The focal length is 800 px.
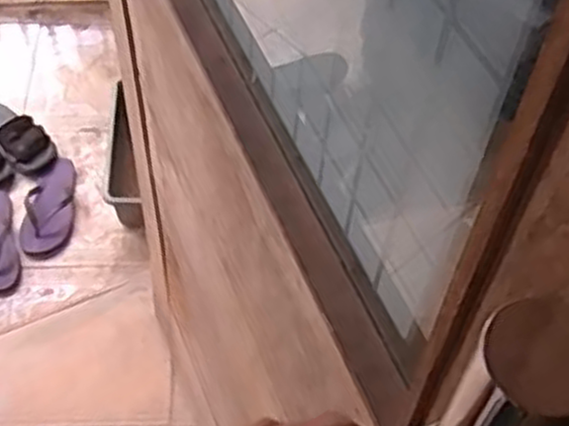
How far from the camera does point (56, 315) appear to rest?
1.628 metres

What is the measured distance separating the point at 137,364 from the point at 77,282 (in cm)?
28.8

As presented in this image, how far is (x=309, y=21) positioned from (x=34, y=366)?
1370mm

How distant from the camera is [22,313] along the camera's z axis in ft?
5.540

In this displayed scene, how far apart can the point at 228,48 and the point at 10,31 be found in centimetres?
186.4

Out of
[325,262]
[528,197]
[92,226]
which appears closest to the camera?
[528,197]

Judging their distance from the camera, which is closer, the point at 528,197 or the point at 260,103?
the point at 528,197

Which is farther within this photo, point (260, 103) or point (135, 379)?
point (135, 379)

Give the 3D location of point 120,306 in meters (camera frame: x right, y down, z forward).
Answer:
(-0.337, 0.193, 1.634)

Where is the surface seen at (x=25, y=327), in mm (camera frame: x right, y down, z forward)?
(-523, 232, 1609)

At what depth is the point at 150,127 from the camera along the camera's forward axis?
94.2cm

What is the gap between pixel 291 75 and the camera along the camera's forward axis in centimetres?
216.6

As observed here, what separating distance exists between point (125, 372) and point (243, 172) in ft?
3.583

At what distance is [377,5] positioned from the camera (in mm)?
2108

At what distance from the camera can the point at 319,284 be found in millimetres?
463

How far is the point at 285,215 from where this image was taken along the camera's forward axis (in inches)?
18.88

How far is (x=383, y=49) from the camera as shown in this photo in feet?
7.094

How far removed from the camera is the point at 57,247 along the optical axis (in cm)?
180.6

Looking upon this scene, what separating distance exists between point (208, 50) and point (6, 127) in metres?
1.484

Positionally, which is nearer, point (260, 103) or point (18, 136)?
point (260, 103)

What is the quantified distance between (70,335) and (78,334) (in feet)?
0.053

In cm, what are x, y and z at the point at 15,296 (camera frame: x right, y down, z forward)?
(-59.0, 18.2, 175.1)

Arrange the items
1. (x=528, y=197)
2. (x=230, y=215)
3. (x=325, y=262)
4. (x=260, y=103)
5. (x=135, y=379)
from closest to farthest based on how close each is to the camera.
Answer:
1. (x=528, y=197)
2. (x=325, y=262)
3. (x=260, y=103)
4. (x=230, y=215)
5. (x=135, y=379)
